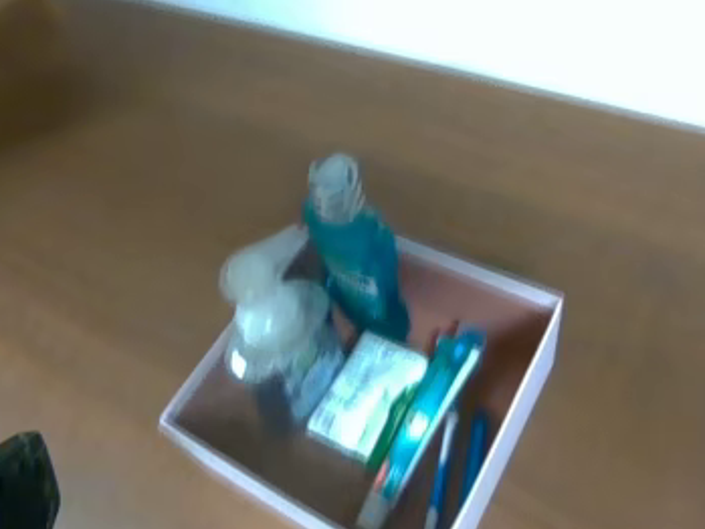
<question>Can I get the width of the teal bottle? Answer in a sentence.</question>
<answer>That'd be about 5.2 cm.</answer>
